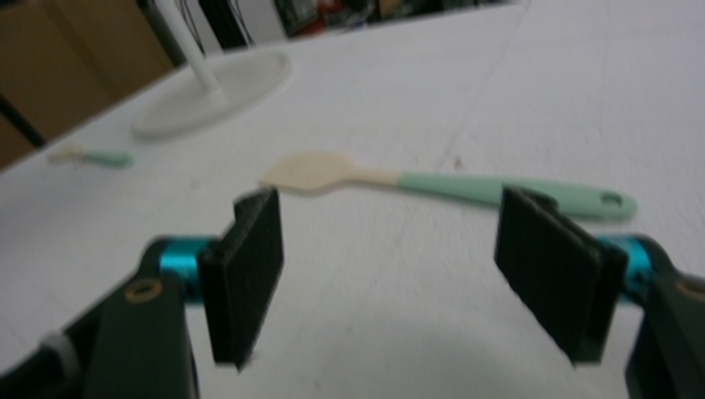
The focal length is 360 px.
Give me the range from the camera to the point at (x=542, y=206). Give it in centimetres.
Depth: 8.3 cm.
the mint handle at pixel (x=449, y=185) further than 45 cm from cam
No.
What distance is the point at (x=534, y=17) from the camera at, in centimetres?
Its depth is about 33.8 cm.
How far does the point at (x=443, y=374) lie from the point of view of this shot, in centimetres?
I'd say 12.0 cm.
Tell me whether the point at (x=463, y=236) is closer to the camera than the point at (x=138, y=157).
Yes.
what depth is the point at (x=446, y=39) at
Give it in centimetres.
Estimated at 36.2 cm.
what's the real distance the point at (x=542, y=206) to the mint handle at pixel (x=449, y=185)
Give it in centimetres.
Just about 10.3 cm.
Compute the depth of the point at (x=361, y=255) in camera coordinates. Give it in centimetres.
I'd estimate 17.3 cm.
